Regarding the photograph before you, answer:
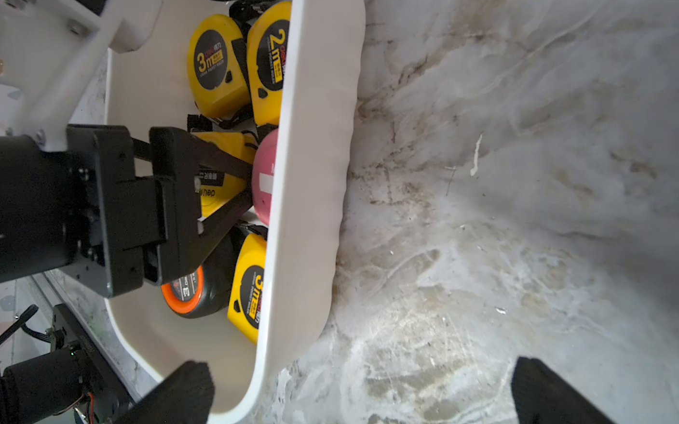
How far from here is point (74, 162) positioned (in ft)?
0.466

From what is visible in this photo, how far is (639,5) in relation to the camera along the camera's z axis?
0.354 feet

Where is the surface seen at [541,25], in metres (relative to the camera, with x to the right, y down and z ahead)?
(0.085, -0.073, 0.127)

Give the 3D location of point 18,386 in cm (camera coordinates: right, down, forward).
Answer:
(-33.2, 16.8, 37.6)

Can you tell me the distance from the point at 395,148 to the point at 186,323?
178 millimetres

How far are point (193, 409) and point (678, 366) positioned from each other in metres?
0.162

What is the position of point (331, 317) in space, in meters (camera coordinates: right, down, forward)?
(-0.004, 0.060, 0.205)

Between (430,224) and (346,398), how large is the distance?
0.113m

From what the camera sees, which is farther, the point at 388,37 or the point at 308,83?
the point at 388,37

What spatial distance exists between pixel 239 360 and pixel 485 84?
0.195 metres

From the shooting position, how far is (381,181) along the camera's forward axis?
177 mm

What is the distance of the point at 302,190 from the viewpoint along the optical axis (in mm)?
141

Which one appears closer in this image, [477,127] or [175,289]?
[477,127]

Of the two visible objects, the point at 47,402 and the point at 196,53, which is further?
the point at 47,402

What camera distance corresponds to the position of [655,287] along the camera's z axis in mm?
113

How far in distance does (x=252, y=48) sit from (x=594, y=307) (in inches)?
8.01

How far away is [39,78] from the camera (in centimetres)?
14.1

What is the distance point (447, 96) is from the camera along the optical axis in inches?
6.00

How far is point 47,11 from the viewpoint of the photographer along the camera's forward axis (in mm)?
139

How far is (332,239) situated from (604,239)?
0.395ft

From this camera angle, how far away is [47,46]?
14.1cm

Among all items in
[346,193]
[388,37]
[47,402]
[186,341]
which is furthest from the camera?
[47,402]

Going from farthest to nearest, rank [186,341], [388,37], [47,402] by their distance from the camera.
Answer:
[47,402]
[186,341]
[388,37]
